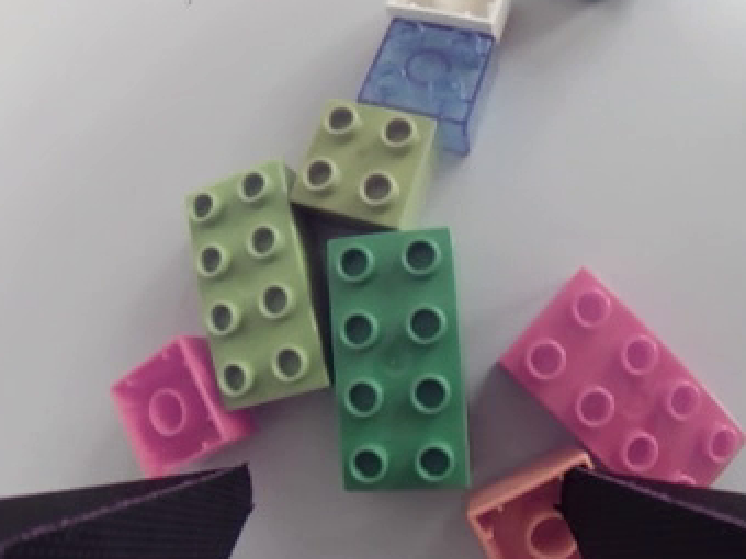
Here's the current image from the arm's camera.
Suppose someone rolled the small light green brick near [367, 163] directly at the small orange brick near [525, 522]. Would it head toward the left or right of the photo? Right
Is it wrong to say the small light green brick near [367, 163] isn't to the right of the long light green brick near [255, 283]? Yes
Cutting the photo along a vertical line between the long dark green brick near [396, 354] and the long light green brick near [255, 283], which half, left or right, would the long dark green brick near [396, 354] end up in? Right
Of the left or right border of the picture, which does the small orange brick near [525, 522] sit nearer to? Right
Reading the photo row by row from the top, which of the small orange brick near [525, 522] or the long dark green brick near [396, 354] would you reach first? The long dark green brick
